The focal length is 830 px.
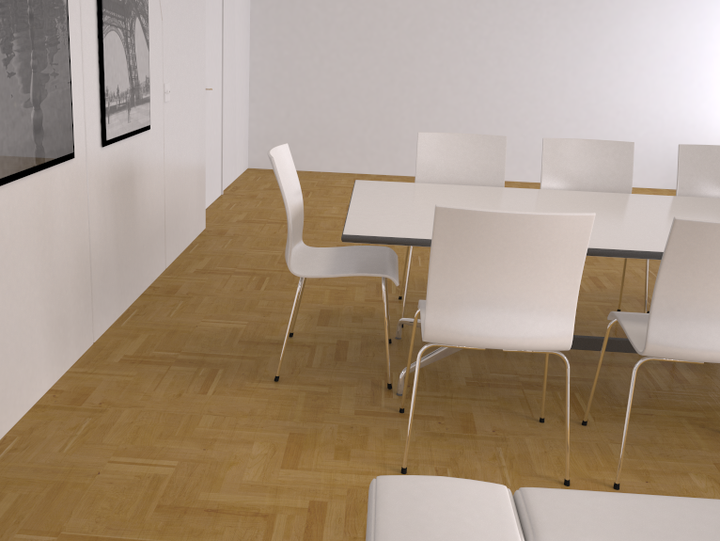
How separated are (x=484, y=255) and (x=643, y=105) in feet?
22.3

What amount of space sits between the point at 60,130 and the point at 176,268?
1923 millimetres

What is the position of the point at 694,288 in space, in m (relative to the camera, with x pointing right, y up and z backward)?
(1.02, -0.06, -2.61)

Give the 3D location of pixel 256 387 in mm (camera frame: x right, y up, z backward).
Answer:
(-429, -481, -3419)

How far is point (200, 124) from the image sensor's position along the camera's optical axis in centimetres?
578

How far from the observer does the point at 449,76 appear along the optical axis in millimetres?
8664

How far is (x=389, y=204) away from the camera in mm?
3561

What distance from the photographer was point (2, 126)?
271 centimetres

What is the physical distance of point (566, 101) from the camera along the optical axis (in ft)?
28.5

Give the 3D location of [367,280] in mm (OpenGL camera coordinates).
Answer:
(47, -62, -5015)

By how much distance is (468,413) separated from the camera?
329 centimetres

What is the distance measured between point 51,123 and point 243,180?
16.8ft

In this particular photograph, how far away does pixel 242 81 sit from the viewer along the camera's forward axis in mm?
8300

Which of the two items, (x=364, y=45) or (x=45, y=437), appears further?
(x=364, y=45)

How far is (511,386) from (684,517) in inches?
101

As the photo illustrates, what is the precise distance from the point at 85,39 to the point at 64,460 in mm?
1772

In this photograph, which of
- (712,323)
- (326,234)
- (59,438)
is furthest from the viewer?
(326,234)

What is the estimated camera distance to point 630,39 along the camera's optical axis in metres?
8.51

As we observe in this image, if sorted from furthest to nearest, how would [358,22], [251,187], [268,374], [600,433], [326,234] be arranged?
[358,22] > [251,187] > [326,234] > [268,374] > [600,433]

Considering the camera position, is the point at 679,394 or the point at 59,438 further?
the point at 679,394

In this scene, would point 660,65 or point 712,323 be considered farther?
point 660,65

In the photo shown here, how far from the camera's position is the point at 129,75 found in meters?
4.04

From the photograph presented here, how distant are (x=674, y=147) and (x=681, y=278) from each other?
6.70 meters
